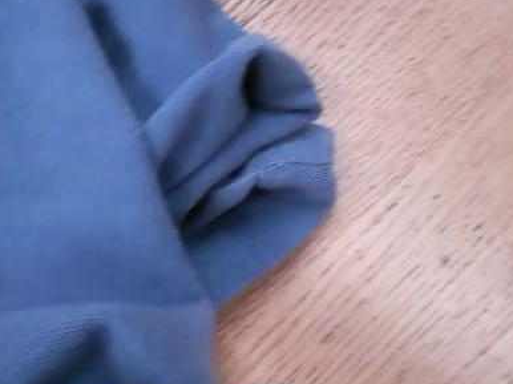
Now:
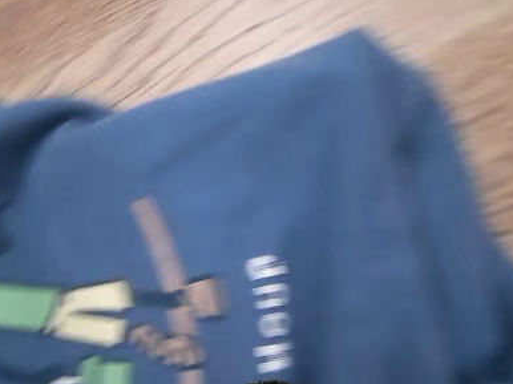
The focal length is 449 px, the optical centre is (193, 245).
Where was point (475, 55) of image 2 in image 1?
out of view
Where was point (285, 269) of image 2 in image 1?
moved
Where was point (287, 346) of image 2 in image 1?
moved
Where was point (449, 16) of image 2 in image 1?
out of view
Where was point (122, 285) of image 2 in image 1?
moved
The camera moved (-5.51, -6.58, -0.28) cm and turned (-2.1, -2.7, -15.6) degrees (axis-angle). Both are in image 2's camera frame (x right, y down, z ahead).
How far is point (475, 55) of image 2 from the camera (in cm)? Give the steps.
Same point in image 1: out of view, so can't triangulate
Estimated depth ~ 15.5 cm
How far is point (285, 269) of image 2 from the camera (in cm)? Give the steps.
Same point in image 1: it moved, so can't triangulate
Estimated depth ~ 14.9 cm
